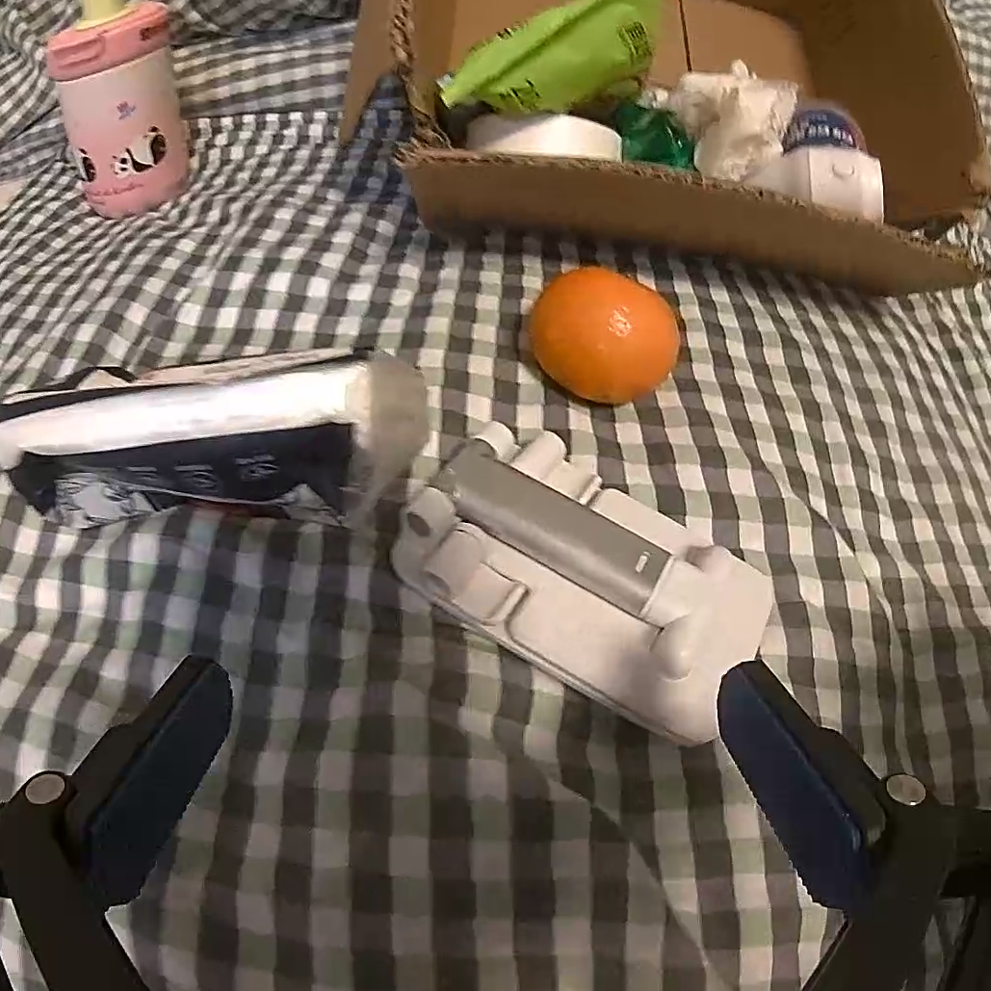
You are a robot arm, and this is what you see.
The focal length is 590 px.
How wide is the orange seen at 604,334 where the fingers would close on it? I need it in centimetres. Approximately 5.4 centimetres
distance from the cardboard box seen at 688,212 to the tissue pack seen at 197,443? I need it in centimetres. Approximately 21.3 centimetres
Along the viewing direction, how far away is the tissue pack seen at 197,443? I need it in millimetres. Approximately 130 millimetres
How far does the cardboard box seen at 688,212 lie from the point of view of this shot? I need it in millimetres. Approximately 224 millimetres
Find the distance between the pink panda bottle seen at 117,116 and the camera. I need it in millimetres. Approximately 254 millimetres
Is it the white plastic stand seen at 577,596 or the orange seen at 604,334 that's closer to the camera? The white plastic stand
